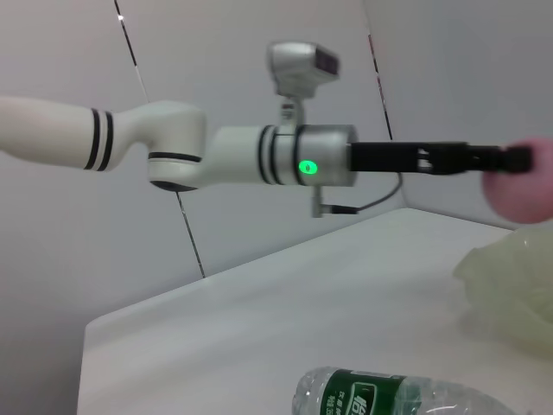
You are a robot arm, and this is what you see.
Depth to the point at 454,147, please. 43 centimeters or so.
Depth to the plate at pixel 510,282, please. 53 centimeters or so.
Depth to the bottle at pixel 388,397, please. 35 centimeters or so.
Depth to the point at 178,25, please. 83 centimeters or so.
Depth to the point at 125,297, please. 87 centimeters or so.
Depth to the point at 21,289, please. 82 centimeters or so.
